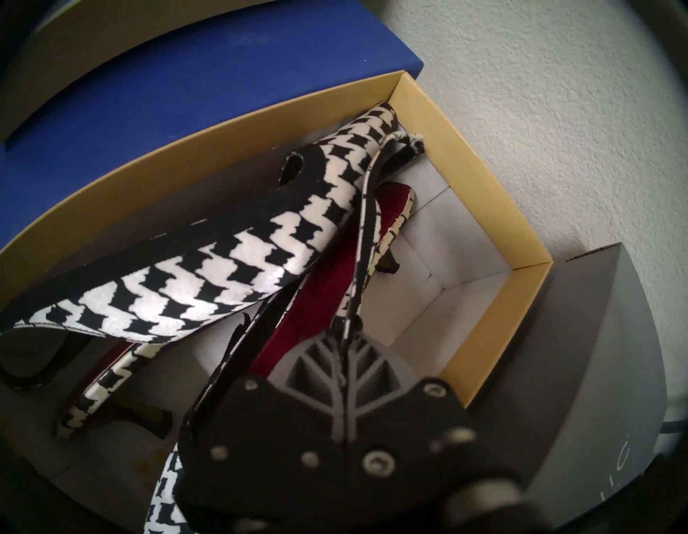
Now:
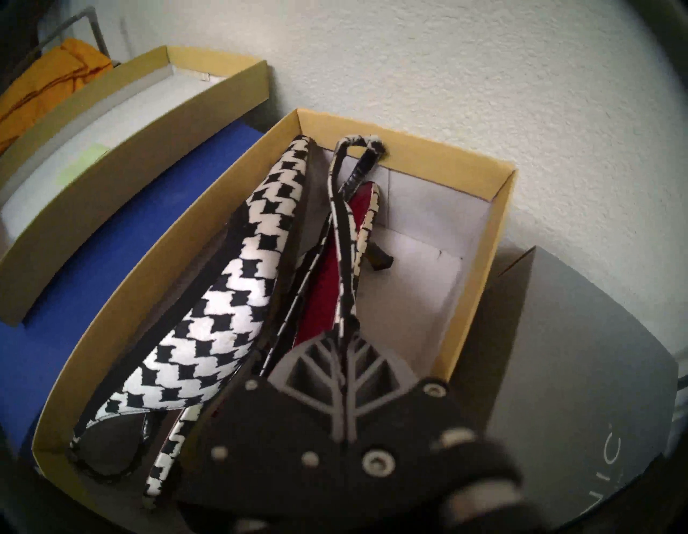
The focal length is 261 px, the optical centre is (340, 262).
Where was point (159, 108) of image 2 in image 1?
out of view
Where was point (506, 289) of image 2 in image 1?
[581, 273]
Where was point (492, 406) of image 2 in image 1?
[577, 387]
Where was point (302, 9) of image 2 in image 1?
out of view
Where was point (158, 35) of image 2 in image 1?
out of view
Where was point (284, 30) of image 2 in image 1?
out of view
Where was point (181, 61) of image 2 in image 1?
out of view
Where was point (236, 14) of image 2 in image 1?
out of view
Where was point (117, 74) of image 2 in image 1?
out of view
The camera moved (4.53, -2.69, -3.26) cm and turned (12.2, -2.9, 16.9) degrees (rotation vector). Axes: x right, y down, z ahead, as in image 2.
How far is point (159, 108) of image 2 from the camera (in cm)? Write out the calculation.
In image 1: out of view, so can't triangulate
Depth ≈ 22.4 cm
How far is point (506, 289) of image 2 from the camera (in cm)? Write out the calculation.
In image 1: (581, 273)
Lens distortion: too large to triangulate
Depth ≈ 16.4 cm
